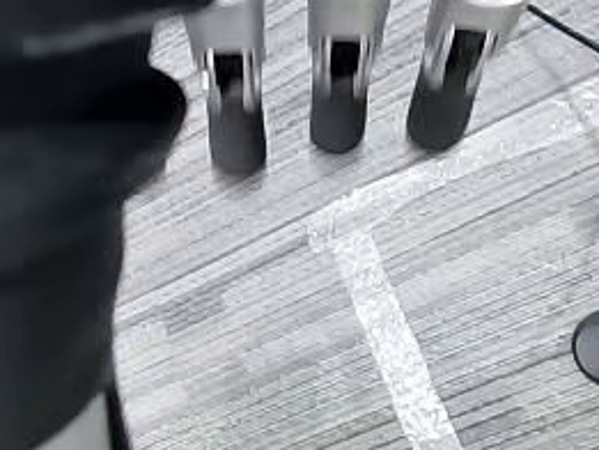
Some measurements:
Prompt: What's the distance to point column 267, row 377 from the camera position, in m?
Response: 0.630m

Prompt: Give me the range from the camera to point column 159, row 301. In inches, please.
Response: 26.5in

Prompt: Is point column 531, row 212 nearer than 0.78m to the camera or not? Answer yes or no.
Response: yes

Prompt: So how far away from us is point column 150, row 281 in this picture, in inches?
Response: 26.7in

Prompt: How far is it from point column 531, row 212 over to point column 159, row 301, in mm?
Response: 351mm

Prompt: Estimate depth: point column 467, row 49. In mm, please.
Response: 141mm

